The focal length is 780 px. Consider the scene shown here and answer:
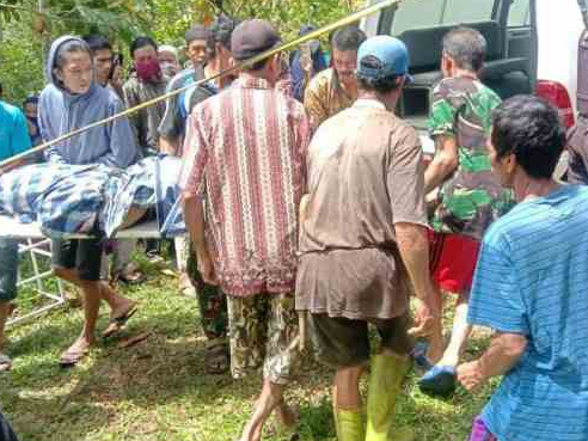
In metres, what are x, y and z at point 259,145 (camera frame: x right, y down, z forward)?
(-0.13, -0.29, 3.00)

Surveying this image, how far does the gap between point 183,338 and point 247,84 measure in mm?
1971

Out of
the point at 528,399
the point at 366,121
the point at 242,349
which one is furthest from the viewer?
the point at 242,349

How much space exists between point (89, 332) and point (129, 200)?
48.7 inches

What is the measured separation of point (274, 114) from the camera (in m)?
2.99

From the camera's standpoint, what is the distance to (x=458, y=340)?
10.1ft

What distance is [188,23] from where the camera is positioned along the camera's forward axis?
28.4 ft

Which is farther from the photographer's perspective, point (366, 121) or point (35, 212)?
point (35, 212)

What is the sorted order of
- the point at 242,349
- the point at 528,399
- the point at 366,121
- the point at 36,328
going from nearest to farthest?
the point at 528,399 → the point at 366,121 → the point at 242,349 → the point at 36,328

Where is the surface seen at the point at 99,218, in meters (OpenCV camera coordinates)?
(-0.87, -0.01, 3.53)

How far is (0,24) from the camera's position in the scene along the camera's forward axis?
1106 centimetres

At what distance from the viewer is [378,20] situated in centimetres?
562

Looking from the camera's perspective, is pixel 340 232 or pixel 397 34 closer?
pixel 340 232

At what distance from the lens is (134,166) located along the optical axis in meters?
3.67

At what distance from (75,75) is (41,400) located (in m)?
1.65

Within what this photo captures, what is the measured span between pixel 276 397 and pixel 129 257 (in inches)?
104

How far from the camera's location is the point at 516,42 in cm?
594

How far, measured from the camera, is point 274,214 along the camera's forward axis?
3.04m

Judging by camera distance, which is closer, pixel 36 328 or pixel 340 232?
pixel 340 232

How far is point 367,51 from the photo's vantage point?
274cm

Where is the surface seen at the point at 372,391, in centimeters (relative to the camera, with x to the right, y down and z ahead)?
(30, 65, 295)

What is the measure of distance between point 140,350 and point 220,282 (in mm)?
1410

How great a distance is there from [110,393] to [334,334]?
5.33ft
